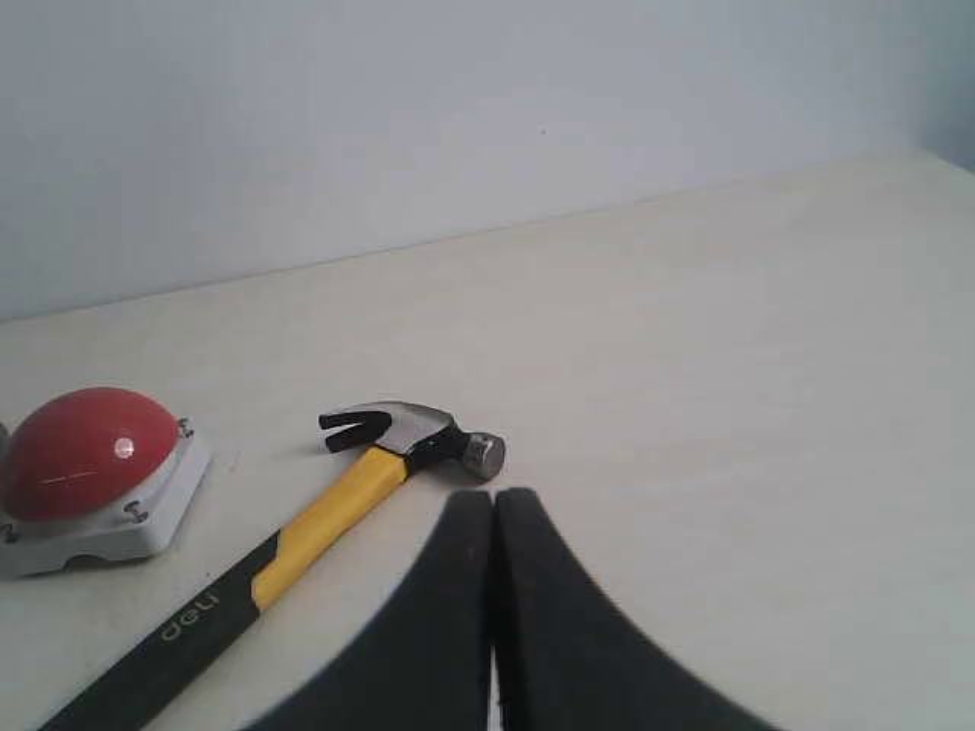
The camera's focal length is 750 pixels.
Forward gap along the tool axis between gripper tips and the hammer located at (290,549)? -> 20.0 centimetres
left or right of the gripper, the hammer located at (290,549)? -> left
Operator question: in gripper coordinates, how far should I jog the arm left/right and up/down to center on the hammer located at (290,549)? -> 9.2 centimetres to the left, then 14.6 centimetres down
